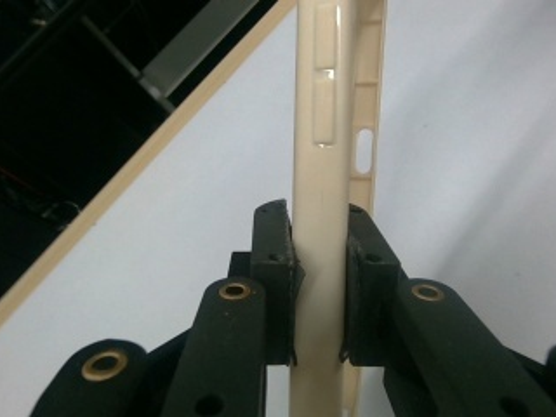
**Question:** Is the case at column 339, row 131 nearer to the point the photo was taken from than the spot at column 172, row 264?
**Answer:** yes

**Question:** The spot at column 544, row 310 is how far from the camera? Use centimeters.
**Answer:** Depth: 14.9 centimeters.

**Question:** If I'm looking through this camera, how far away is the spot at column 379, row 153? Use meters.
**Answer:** Roughly 0.237 meters.

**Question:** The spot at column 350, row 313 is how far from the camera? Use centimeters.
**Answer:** Roughly 7.9 centimeters from the viewpoint.

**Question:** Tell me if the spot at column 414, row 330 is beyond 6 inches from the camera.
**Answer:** no

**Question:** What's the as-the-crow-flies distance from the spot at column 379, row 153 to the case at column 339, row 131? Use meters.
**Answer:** Best guess: 0.167 meters.

